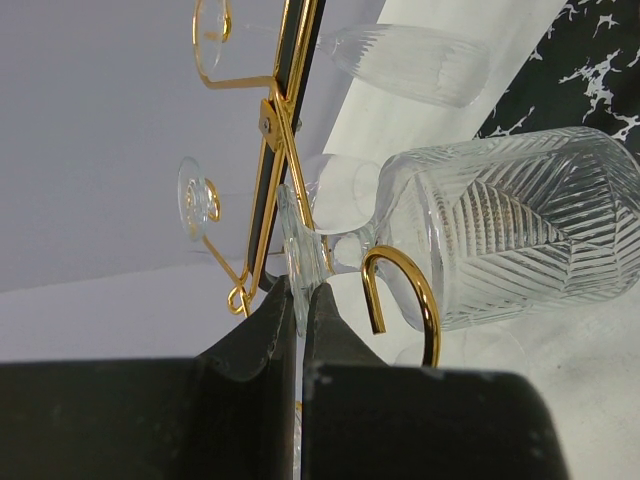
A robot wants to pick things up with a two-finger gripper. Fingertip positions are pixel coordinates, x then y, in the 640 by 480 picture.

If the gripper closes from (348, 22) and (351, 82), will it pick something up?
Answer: Yes

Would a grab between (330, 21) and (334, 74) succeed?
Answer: No

